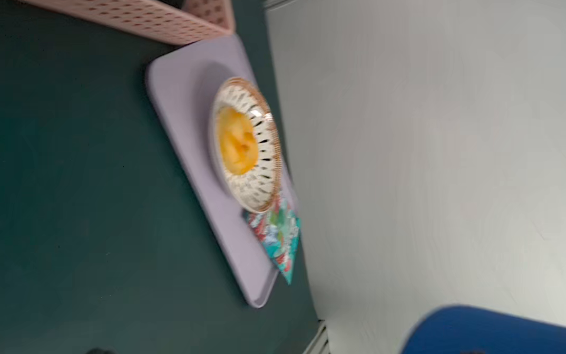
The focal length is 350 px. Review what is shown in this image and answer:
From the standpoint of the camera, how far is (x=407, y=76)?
2.420 feet

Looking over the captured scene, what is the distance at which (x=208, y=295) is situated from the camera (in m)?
0.471

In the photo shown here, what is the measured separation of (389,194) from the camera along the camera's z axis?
762 mm

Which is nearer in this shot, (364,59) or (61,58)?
(61,58)

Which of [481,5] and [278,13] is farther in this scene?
[278,13]

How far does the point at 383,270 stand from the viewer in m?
0.772

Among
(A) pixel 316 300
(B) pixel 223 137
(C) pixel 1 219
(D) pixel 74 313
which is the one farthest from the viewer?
(A) pixel 316 300

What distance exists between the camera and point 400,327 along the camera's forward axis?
2.504 ft

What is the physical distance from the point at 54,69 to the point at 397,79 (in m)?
0.625

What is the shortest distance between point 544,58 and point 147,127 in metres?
0.691

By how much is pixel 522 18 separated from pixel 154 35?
2.139ft

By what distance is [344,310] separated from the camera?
81.3 centimetres

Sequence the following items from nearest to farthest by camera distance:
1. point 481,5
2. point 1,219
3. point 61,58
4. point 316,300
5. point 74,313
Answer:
point 1,219 → point 74,313 → point 61,58 → point 481,5 → point 316,300

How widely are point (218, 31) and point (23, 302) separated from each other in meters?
0.337

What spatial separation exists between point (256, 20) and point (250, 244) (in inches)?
17.71

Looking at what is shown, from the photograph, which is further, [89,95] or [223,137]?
[223,137]

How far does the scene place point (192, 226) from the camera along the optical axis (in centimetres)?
46.4

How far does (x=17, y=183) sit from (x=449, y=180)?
69.5cm

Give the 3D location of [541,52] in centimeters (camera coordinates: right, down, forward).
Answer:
(47.4, -21.4, 64.2)

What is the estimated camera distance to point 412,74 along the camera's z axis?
733mm

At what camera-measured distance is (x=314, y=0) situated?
0.811 metres

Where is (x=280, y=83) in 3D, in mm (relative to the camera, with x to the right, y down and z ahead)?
(-5, -213, 852)

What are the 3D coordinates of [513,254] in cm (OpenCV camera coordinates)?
(43.8, 13.8, 67.3)
